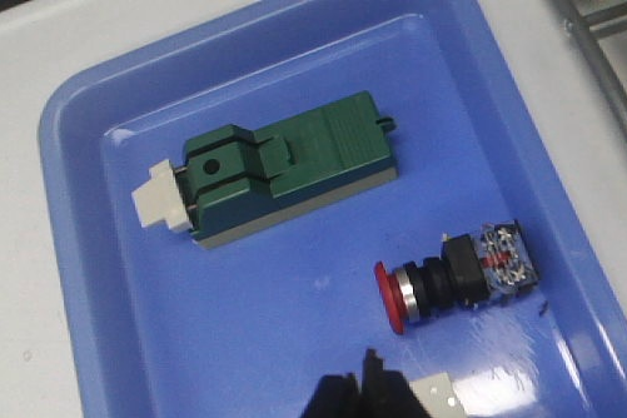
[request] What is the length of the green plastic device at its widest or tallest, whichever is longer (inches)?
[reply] It's 5.6 inches long.
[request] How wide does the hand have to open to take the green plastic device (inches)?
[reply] Roughly 1.9 inches.
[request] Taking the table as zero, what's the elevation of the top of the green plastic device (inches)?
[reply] Its top is 2.0 inches up.
